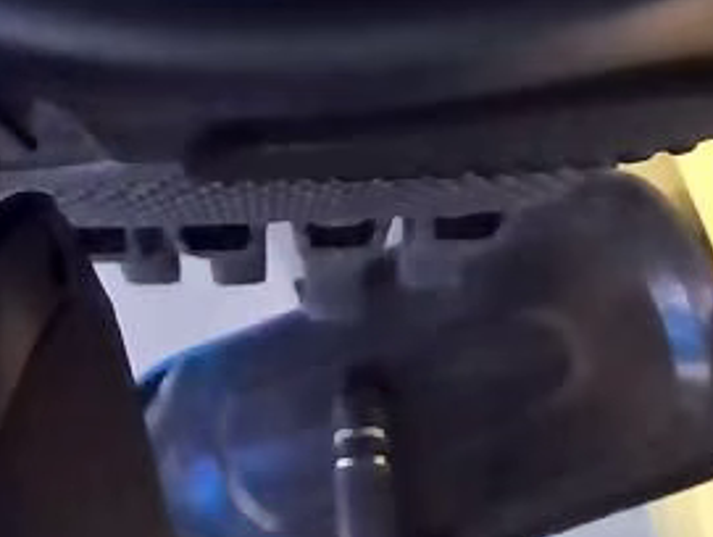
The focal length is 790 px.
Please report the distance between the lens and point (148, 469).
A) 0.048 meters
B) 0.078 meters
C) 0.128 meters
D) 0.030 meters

B

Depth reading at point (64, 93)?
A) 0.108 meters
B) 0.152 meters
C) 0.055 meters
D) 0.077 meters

C

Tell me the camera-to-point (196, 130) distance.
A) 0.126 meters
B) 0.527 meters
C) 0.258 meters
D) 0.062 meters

D

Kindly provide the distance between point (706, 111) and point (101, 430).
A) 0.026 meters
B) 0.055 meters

B

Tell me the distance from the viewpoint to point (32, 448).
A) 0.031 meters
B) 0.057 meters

B

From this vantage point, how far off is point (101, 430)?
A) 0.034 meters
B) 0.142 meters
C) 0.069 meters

C

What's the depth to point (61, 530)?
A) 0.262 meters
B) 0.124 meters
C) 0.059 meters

C

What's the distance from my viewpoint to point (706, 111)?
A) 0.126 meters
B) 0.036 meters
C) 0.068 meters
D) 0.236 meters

C

